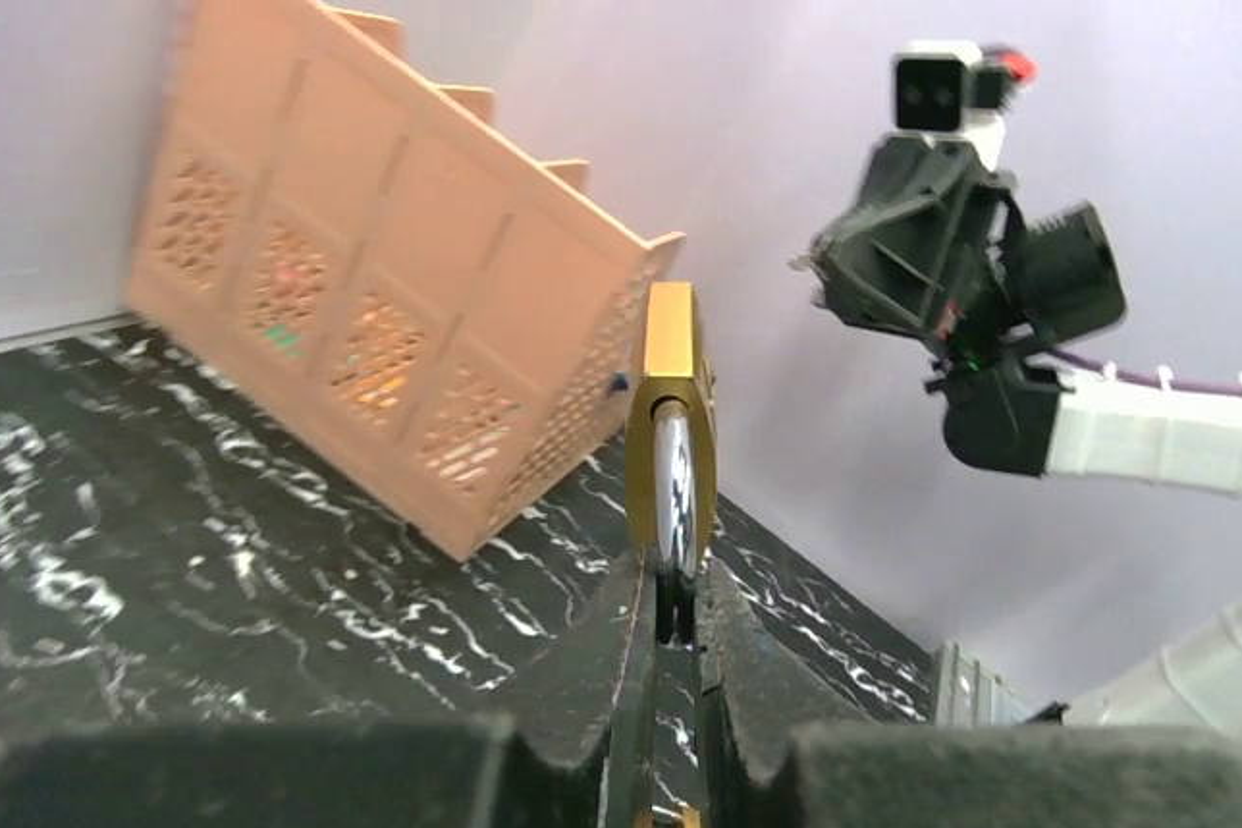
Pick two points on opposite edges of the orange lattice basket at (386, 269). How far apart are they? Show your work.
Real size ~ 27.8 cm
Opposite edges: (262, 406), (493, 97)
Size in pixels = sqrt((493 - 262)**2 + (406 - 97)**2) = 386 px
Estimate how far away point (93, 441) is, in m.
0.513
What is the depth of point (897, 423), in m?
0.849
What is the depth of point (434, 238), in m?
0.518
